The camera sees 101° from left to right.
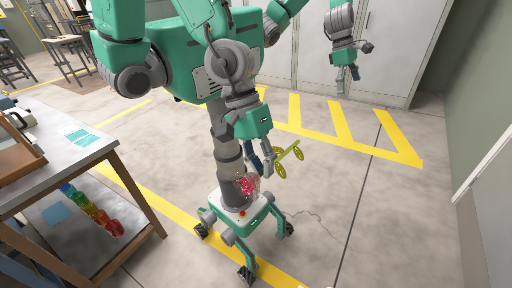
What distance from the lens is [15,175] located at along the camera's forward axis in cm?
81.2

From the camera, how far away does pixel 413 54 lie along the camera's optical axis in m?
2.264

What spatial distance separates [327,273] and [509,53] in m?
1.970

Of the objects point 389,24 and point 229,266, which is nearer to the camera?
point 229,266

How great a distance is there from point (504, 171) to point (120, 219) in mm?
2302

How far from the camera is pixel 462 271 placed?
1226mm

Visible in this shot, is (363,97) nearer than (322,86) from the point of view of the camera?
Yes

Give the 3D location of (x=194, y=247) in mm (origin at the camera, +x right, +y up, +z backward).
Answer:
(-419, -705, -1443)

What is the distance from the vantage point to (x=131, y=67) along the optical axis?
51.0 cm

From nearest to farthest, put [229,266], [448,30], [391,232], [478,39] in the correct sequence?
[229,266] < [391,232] < [478,39] < [448,30]

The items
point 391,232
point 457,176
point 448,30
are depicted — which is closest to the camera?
point 391,232

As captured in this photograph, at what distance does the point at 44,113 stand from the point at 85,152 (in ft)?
2.143

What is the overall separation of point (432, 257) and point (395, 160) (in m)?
0.881

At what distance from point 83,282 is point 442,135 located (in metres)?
3.128

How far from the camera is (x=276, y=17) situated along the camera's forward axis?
0.828 meters

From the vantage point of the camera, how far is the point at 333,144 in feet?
7.209

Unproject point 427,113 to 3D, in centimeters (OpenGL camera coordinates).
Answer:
(205.0, 36.5, -253.1)

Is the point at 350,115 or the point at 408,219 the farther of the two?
the point at 350,115

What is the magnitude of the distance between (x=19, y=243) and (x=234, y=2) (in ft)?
10.756

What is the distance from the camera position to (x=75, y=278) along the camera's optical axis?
40.94 inches

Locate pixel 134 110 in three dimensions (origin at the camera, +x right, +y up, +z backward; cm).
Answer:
(-178.3, 49.2, -310.7)

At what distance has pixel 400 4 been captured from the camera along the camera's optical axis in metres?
2.101

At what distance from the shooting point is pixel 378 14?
223.2 cm
